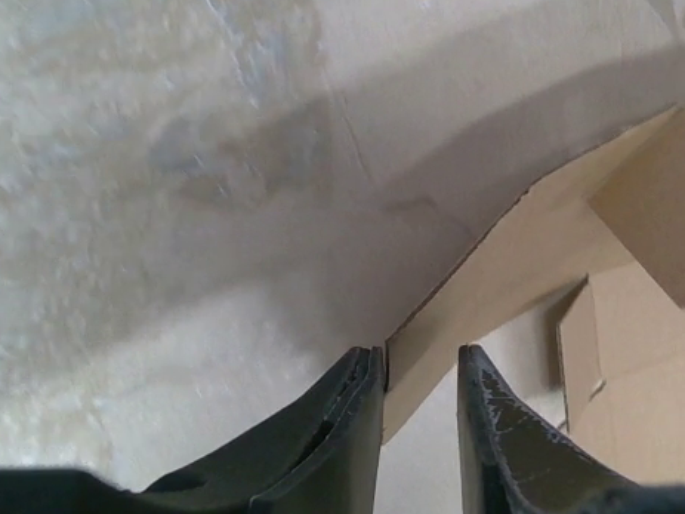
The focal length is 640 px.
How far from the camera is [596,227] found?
0.704ft

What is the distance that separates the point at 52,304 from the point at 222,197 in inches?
1.90

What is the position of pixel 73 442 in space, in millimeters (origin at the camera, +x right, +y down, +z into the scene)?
(-69, 48, 178)

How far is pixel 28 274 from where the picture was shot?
0.167 metres

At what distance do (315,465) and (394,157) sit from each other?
128 mm

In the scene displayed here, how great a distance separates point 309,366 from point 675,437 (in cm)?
17.9

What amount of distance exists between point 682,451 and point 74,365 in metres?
0.250

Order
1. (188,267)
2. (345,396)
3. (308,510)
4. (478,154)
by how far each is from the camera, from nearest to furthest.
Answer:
(308,510)
(345,396)
(188,267)
(478,154)

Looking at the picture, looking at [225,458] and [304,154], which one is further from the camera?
[304,154]

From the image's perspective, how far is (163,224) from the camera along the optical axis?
0.175 m

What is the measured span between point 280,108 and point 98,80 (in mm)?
44

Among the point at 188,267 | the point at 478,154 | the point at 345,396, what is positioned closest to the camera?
the point at 345,396

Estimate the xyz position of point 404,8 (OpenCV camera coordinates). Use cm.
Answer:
(1.9, -7.3, 18.6)

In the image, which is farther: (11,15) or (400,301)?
(400,301)

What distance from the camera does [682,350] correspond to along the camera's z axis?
0.257 meters

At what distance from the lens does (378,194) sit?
19.5cm

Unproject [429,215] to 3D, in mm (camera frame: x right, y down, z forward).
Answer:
(28, -13, 203)

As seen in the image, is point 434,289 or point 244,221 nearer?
point 244,221

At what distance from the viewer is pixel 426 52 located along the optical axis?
19.1 cm

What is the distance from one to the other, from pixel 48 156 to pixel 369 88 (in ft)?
0.276

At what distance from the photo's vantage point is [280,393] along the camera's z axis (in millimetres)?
197

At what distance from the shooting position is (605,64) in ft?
0.709

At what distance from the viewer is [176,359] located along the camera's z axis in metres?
0.184
